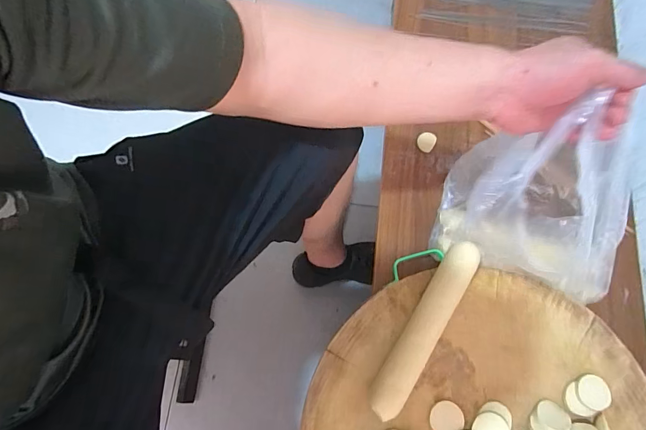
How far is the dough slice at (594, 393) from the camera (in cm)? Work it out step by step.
Endpoints: (594, 374), (594, 412)
Actual size: about 4.8 cm
Size in the image = 412 - 374 = 38 px
Focal length: about 370 px
Depth = focal length * actual size / size in the image = 370 * 4.8 / 38 = 46.7 cm
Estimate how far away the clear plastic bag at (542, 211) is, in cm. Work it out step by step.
Endpoints: (589, 95), (589, 304)
Actual size: about 25.6 cm
Size in the image = 304 - 95 = 209 px
Depth = focal length * actual size / size in the image = 370 * 25.6 / 209 = 45.3 cm
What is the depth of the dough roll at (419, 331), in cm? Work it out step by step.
Endpoints: (471, 243), (377, 416)
Actual size: about 25.2 cm
Size in the image = sqrt((471 - 377)^2 + (416 - 243)^2) = 197 px
Depth = focal length * actual size / size in the image = 370 * 25.2 / 197 = 47.3 cm
